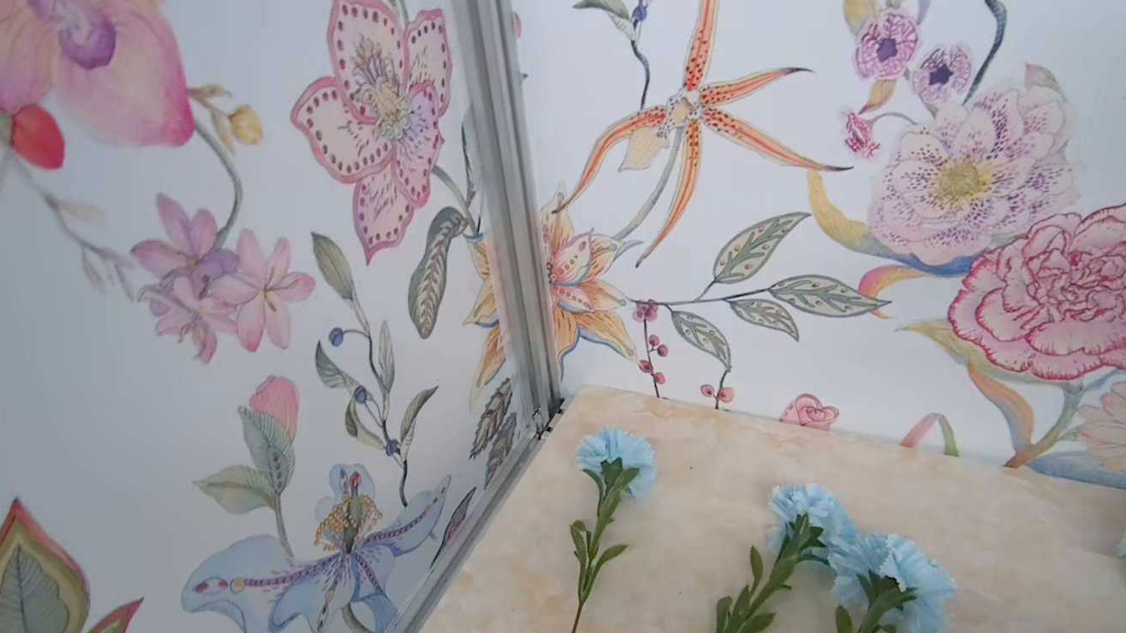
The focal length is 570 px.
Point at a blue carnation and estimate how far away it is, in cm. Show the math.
Location: (612, 443)
Edges: (585, 437), (655, 477)
Size in the image = √((655 - 585)² + (477 - 437)²) = 81 px
Real size ≈ 6.6 cm
Depth = focal length · real size / size in the image = 570 · 6.6 / 81 = 46.4 cm
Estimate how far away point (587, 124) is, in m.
0.483
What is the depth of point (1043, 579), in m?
0.404
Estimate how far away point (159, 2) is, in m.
0.271
